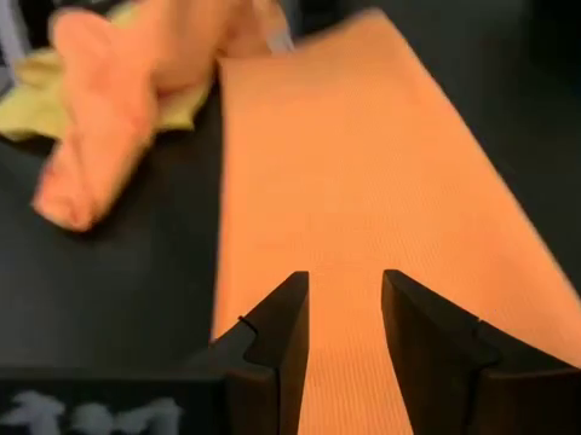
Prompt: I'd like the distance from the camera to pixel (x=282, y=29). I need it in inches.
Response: ~14.3 inches

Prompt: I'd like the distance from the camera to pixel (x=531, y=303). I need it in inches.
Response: ~6.3 inches

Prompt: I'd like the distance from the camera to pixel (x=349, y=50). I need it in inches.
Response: ~13.1 inches

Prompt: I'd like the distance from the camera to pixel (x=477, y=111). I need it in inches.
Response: ~9.8 inches

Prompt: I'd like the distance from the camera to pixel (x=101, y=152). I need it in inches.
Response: ~10.7 inches

